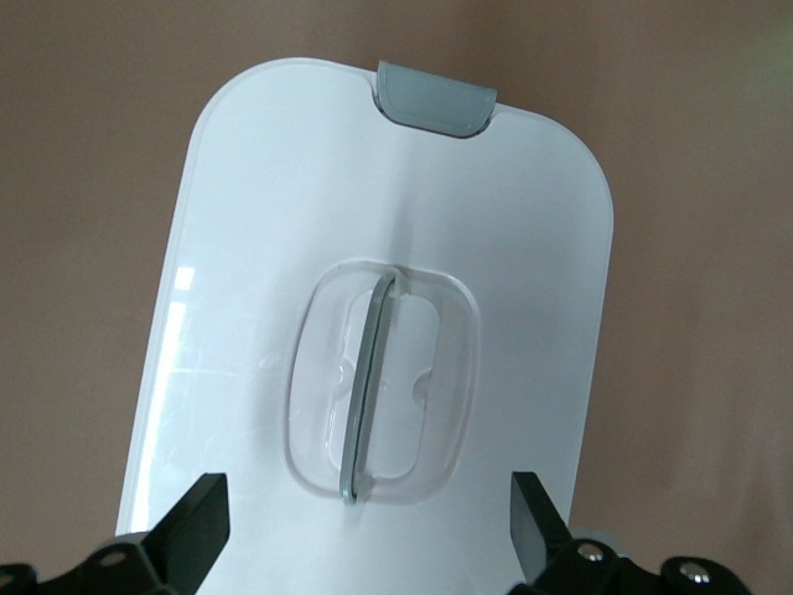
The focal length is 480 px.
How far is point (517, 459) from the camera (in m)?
0.271
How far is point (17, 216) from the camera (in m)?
0.351
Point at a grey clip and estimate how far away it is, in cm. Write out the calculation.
Location: (436, 98)
Edges: (376, 89), (490, 118)
Apparent size = sqrt((490 - 376)^2 + (118 - 89)^2) = 118 px
Actual size ≈ 6.5 cm
Distance = focal length * actual size / apparent size = 480 * 6.5 / 118 = 26.4 cm
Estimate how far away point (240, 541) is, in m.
0.242
